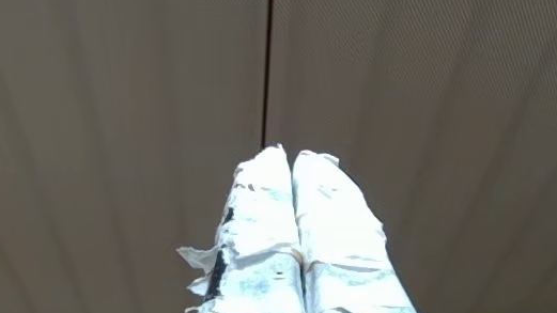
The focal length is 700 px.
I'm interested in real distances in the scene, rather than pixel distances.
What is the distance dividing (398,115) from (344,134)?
0.033 metres

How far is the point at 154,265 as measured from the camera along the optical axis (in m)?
0.526

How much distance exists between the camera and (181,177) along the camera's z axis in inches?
17.44

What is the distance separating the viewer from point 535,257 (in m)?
0.559

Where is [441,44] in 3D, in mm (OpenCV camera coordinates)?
(83, -57, 372)

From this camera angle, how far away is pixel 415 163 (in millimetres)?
450

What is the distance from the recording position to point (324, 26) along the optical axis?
1.163ft

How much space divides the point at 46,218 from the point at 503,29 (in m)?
0.309

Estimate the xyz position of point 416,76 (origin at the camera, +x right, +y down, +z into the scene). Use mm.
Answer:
(74, -42, 389)

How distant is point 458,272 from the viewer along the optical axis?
570 mm

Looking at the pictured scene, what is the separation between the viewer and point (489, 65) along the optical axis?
0.386m

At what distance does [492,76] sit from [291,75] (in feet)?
0.362

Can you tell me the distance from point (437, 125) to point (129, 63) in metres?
0.184

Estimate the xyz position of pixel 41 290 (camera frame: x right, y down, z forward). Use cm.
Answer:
(-19.2, 10.8, 54.5)

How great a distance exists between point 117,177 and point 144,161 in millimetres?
25

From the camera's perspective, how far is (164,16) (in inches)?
13.41

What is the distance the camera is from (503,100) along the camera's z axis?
409 millimetres
